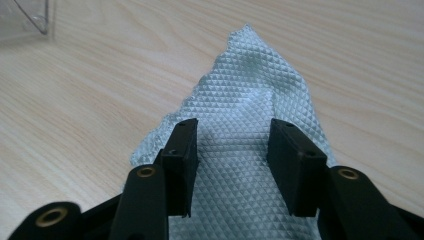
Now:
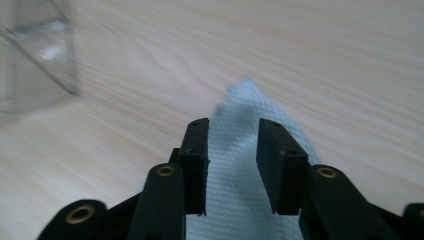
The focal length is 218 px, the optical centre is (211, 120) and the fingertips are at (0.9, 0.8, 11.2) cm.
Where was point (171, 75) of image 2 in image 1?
[151, 33]
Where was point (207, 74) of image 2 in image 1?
[190, 34]
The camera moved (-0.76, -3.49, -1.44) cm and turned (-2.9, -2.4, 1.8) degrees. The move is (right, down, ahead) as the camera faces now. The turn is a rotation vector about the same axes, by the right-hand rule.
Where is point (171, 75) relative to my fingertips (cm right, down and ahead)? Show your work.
Match in image 1: (151, 33)
Lens distortion: small
Corrected for the turn = (151, 33) rotated by (2.9, 2.4, -1.8) degrees = (157, 23)
Shift in y = 23 - 75 = -52 px
Pixels from centre = 23 - 120 = -97 px
Depth = (focal length * move down - pixels from centre * move ahead) / shift = (218 * (-3.49) - (-97) * (-1.44)) / (-52) = (-760.82 - 139.68) / (-52) = -900.5 / (-52) = 17.3 cm
Right of the camera = (x - centre x) * depth / focal length = (171 - 211) * 17.3 / 218 = -3.2 cm
Down from the camera = (y - centre y) * depth / focal length = (75 - 120) * 17.3 / 218 = -3.6 cm
Offset = (right, down, depth) - fingertips = (-3.2, -3.6, 17.3) - (0.9, 0.8, 11.2) = (-4.1, -4.4, 6.1) cm
Between the fingers? no
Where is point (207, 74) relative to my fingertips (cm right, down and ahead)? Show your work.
Match in image 1: (190, 34)
Lens distortion: small
Corrected for the turn = (190, 34) rotated by (2.9, 2.4, -1.8) degrees = (196, 22)
Shift in y = 22 - 74 = -52 px
Pixels from centre = 22 - 120 = -98 px
Depth = (focal length * move down - pixels from centre * move ahead) / shift = (218 * (-3.49) - (-98) * (-1.44)) / (-52) = (-760.82 - 141.12) / (-52) = -901.94 / (-52) = 17.3 cm
Right of the camera = (x - centre x) * depth / focal length = (207 - 211) * 17.3 / 218 = -0.3 cm
Down from the camera = (y - centre y) * depth / focal length = (74 - 120) * 17.3 / 218 = -3.7 cm
Offset = (right, down, depth) - fingertips = (-0.3, -3.7, 17.3) - (0.9, 0.8, 11.2) = (-1.2, -4.5, 6.1) cm
Between the fingers? no
